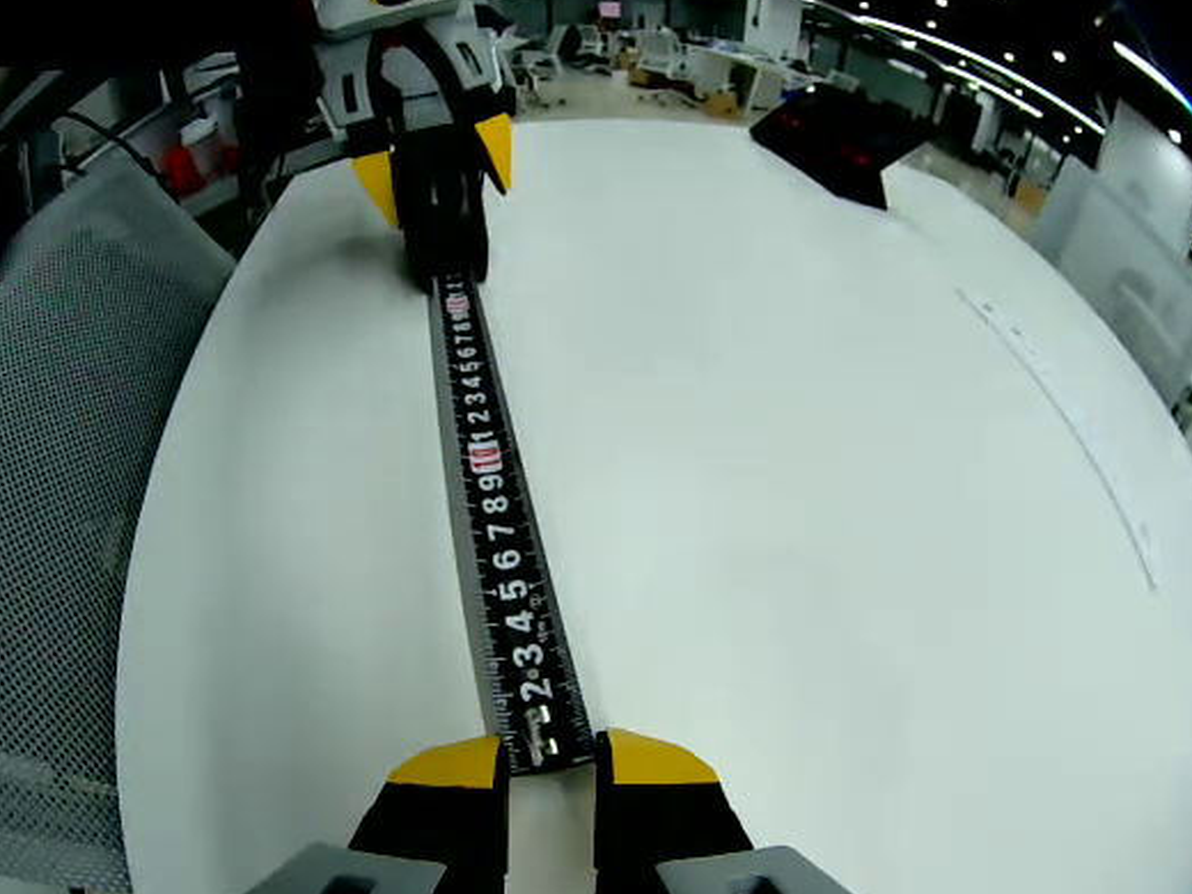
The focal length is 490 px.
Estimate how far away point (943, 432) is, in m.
0.187
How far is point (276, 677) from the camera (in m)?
0.134
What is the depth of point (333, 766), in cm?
11.9
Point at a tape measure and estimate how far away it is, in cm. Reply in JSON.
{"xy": [519, 645], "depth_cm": 12.9}
